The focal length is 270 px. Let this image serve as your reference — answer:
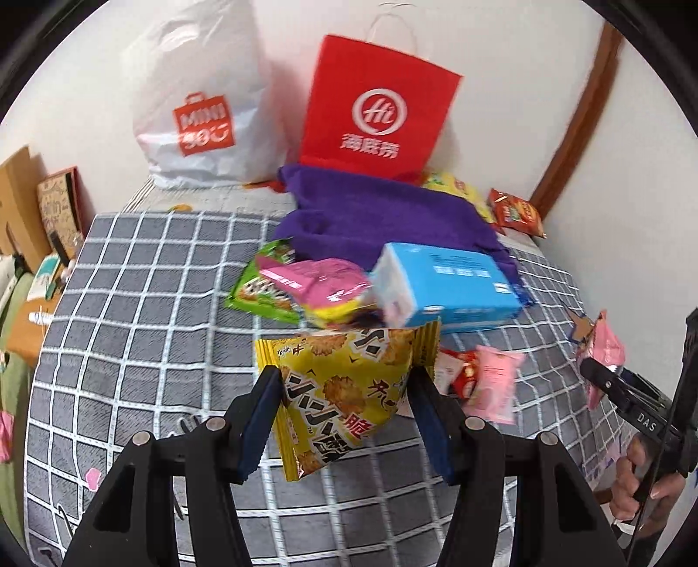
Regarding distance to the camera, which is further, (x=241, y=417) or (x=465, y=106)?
(x=465, y=106)

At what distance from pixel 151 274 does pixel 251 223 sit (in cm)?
14.0

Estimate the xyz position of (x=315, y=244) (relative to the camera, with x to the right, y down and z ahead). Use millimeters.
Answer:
(-31, -61, 279)

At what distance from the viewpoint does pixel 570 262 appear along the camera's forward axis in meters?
0.551

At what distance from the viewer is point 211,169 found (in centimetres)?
34.5

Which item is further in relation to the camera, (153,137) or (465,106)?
(465,106)

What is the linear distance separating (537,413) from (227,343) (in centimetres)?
33.7

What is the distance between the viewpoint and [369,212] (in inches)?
15.94

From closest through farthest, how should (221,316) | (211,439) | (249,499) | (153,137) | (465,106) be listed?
1. (211,439)
2. (249,499)
3. (221,316)
4. (153,137)
5. (465,106)

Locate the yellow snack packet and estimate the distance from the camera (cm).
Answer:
(345, 388), 9.8 cm

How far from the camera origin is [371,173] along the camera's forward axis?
1.427 ft

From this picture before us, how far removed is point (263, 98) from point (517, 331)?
18.91 inches

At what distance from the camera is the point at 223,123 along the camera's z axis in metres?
0.291

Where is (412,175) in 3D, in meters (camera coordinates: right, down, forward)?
(0.124, -0.232, 0.442)

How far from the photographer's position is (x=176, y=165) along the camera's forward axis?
0.319 metres

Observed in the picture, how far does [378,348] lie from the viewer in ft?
0.314

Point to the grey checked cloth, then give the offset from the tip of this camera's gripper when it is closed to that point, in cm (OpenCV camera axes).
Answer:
(144, 305), offset (-19.7, -3.1, 8.2)

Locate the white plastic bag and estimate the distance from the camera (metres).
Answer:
[201, 118], 0.276 metres

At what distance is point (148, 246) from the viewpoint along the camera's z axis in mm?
252

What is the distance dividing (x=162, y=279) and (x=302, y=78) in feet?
1.379
